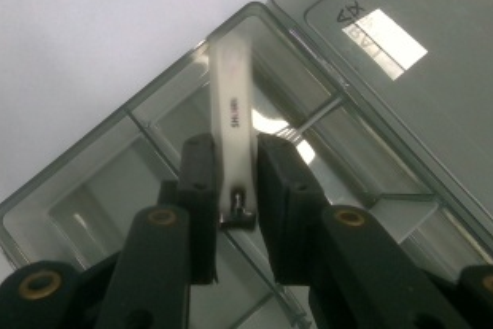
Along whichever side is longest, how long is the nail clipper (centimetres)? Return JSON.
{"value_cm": 4.8}
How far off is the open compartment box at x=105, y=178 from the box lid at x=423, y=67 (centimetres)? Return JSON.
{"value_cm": 15.9}
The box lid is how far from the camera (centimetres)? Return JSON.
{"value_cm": 16.2}
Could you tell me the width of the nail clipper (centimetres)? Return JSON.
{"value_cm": 1.0}
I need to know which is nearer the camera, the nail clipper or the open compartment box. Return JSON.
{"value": "nail clipper"}
